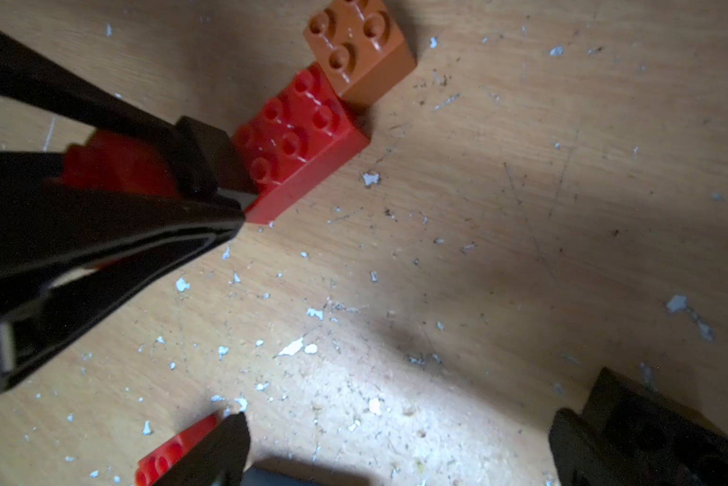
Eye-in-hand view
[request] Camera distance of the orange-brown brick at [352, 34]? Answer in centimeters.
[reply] 12 cm
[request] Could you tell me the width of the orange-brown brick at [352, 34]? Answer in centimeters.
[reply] 3 cm
